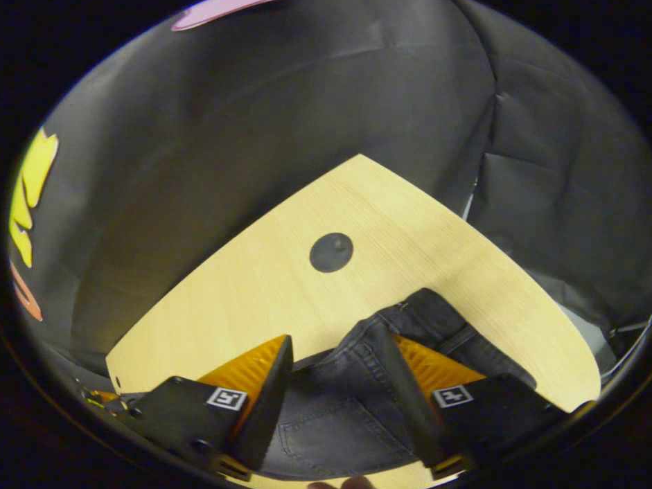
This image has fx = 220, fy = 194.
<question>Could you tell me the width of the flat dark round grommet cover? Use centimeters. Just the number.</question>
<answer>5.3</answer>
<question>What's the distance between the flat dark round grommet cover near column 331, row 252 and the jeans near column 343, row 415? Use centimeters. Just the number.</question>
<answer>19.8</answer>
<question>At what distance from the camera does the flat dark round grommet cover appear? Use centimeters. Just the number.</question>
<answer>26.0</answer>
